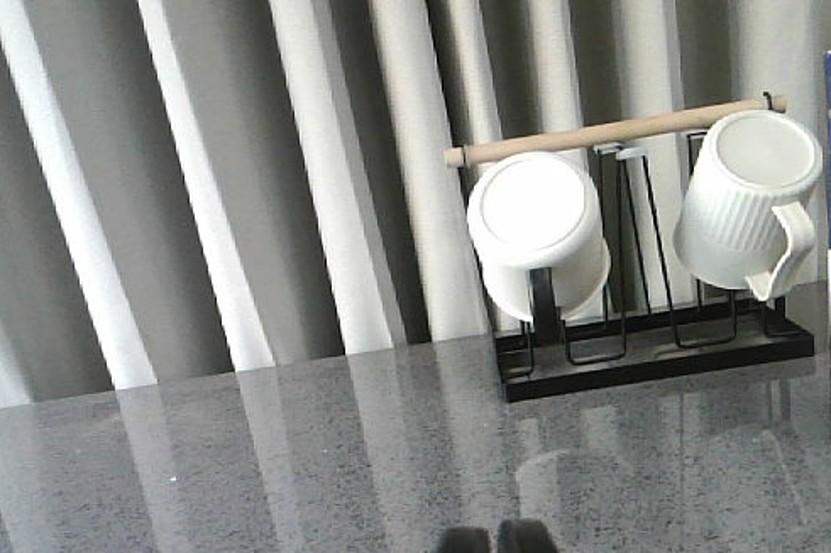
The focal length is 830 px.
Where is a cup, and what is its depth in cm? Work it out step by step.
Pixel: (745, 232)
Opposite edges: (728, 288), (782, 115)
Span in pixels = √((782 − 728)² + (288 − 115)²) = 181 px
Physical span ≈ 11.7 cm
Depth = focal length × physical span / span in pixels = 830 × 11.7 / 181 = 53.7 cm
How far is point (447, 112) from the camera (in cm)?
70.4
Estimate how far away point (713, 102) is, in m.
0.740
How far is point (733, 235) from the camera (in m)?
0.542
